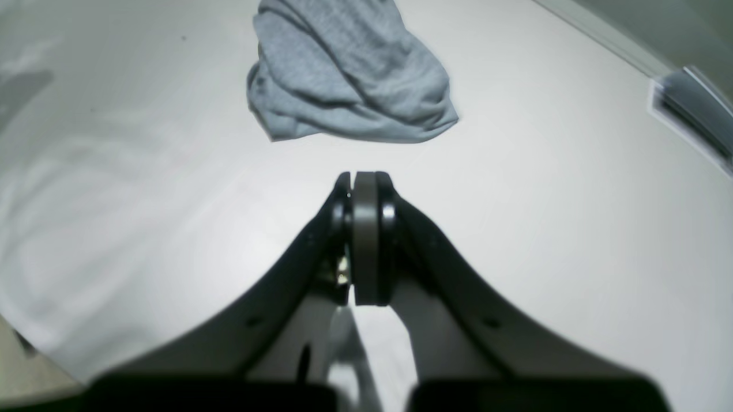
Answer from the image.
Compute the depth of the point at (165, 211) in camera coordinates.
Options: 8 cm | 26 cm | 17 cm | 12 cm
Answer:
26 cm
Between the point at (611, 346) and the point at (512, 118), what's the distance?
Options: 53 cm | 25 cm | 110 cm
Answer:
25 cm
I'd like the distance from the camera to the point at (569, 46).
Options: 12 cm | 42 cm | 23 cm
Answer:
42 cm
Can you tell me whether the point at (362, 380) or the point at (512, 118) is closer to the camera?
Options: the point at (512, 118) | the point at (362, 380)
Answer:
the point at (362, 380)
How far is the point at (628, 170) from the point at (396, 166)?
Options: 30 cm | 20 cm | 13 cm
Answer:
30 cm
